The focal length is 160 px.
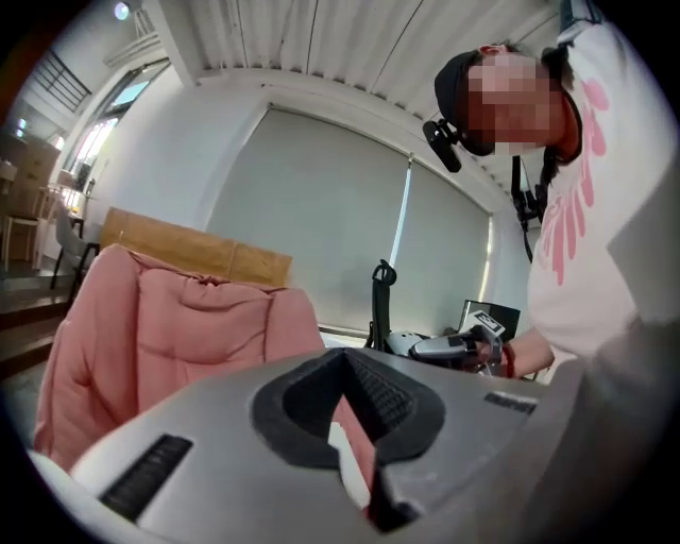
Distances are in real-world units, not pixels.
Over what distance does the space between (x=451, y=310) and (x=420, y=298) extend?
561mm

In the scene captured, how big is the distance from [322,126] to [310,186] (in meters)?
0.742

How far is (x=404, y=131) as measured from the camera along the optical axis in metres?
1.312

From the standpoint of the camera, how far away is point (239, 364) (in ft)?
1.105

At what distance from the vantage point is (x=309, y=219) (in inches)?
49.57

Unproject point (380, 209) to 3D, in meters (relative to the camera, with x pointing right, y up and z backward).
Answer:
(0.362, 0.588, -1.431)

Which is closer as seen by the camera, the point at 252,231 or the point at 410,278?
the point at 252,231

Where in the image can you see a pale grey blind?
[320, 214]

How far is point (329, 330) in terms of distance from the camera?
131.2 centimetres

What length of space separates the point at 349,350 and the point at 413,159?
2146 mm

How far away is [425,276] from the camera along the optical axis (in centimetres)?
157.8

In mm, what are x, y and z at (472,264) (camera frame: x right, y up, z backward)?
(1748, 111, -1818)

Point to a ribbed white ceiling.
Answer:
(320,54)

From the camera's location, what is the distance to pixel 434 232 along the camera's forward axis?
5.290ft

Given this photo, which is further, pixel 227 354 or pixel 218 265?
pixel 218 265

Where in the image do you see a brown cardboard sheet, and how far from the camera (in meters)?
(192, 250), 0.854 meters

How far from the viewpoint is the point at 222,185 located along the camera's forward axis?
1.056m

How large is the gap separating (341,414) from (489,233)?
2.985 metres

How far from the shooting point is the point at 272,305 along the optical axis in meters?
0.473

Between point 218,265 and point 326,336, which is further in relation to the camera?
point 326,336
